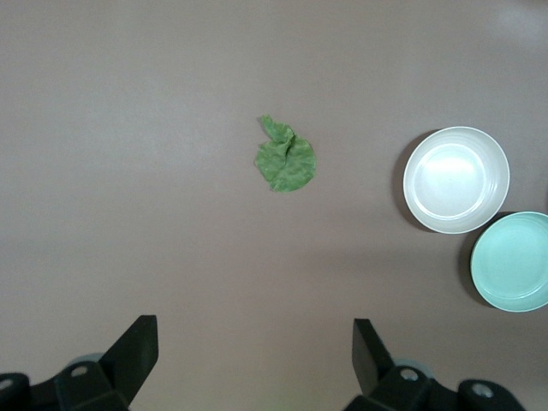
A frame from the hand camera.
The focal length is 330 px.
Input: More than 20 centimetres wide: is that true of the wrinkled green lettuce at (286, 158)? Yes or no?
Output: No.
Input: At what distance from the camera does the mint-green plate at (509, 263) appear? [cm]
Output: 64.8 centimetres or so.
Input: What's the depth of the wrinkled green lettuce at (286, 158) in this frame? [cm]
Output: Roughly 61.7 centimetres from the viewpoint.
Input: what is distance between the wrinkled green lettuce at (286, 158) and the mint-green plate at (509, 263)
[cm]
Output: It comes to 48.4 centimetres.
